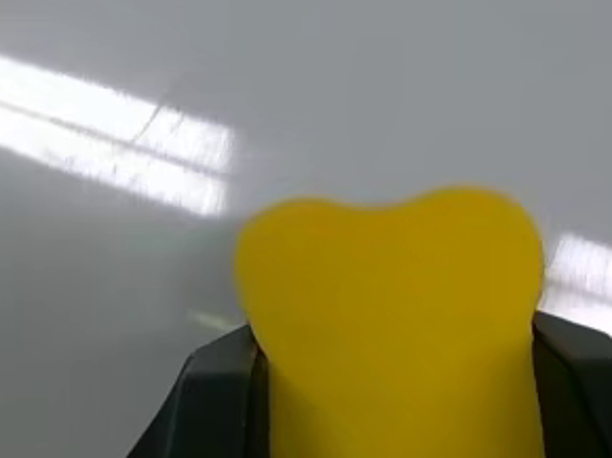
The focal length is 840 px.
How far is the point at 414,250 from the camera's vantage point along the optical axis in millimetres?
94

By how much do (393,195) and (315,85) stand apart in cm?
1.8

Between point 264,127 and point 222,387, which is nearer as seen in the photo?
point 222,387

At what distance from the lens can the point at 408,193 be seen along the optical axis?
0.367 feet

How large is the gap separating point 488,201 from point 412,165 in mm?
18

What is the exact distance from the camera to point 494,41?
11.5cm

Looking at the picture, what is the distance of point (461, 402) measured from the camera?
0.284 feet

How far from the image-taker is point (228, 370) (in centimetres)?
8.3

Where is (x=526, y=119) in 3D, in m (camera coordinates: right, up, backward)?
(0.030, 0.015, -0.113)

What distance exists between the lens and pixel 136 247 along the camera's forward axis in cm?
11.1

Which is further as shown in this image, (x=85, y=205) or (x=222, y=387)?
(x=85, y=205)

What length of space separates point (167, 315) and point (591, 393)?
56mm

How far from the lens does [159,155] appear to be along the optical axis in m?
0.113

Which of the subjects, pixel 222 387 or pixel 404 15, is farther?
pixel 404 15

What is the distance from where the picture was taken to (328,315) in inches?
3.59

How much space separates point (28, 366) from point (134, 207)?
0.025 m

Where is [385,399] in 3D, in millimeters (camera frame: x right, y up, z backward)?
(8, -18, -87)

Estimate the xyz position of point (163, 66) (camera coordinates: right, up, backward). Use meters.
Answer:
(-0.020, 0.022, -0.115)

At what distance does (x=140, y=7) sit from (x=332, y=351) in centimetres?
5.8

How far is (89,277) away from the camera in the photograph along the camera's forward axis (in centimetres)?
11.0
